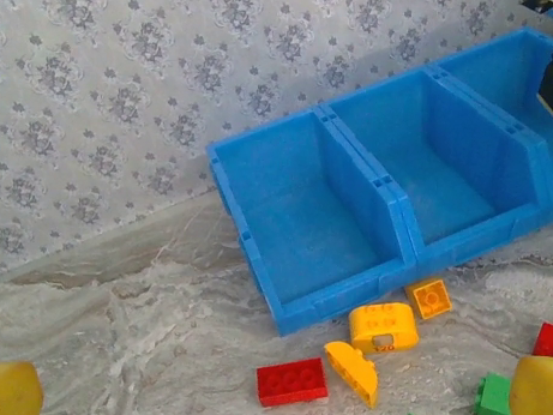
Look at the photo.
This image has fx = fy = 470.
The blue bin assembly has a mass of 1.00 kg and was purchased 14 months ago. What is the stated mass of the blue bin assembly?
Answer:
The stated mass of the blue bin assembly is 1.00 kg.
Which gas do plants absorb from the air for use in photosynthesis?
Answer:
Carbon dioxide
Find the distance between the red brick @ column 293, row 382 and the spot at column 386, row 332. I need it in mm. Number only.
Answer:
99
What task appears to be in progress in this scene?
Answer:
The task appears to be sorting toy building blocks into the compartments of a container.
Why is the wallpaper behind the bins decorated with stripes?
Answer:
The wallpaper is not striped; it has a floral pattern.
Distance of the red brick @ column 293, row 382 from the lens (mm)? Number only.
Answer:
442
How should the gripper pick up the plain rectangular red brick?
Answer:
It should grasp the brick gently but firmly by its two long, flat sides.
